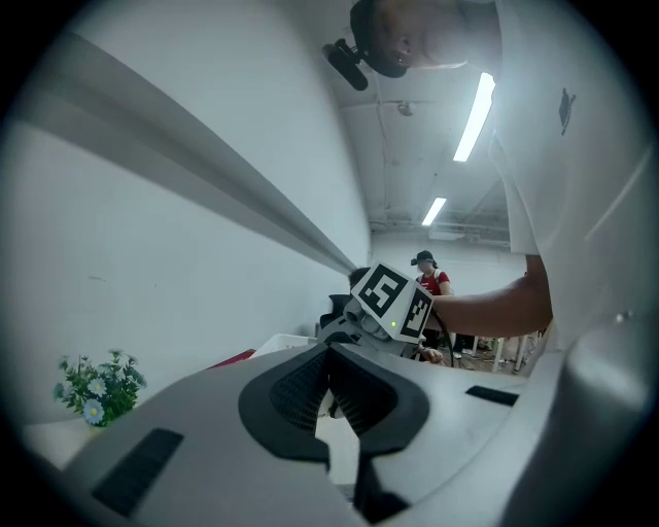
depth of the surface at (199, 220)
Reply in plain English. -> The range from the camera to the surface at (199, 220) is 42.9 centimeters.
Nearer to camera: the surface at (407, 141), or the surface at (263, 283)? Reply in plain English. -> Of the surface at (407, 141) and the surface at (263, 283), the lower depth value goes to the surface at (263, 283).
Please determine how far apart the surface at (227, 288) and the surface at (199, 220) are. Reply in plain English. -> The surface at (227, 288) and the surface at (199, 220) are 28.1 centimeters apart.
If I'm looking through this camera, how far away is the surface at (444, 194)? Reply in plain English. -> The camera is separated from the surface at (444, 194) by 285.1 centimeters.
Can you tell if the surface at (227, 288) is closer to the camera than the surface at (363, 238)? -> Yes
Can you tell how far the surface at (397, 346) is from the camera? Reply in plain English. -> The depth of the surface at (397, 346) is 16.0 centimeters.
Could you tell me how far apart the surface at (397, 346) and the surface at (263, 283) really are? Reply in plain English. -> As the crow flies, the surface at (397, 346) to the surface at (263, 283) is 73.9 centimeters.
